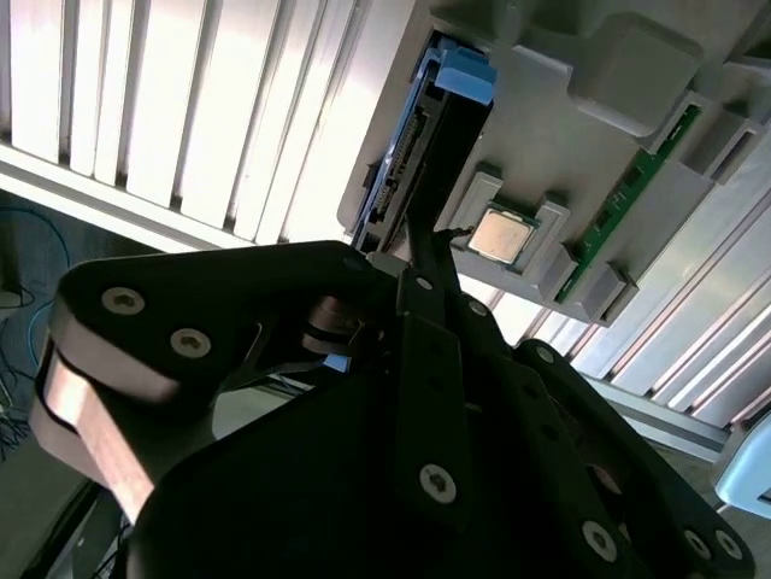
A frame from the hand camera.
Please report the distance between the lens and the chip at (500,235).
30.5 cm
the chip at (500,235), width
3.1 cm
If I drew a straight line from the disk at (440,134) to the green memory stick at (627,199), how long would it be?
18.0 cm
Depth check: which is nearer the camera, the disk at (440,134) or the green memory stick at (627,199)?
The disk
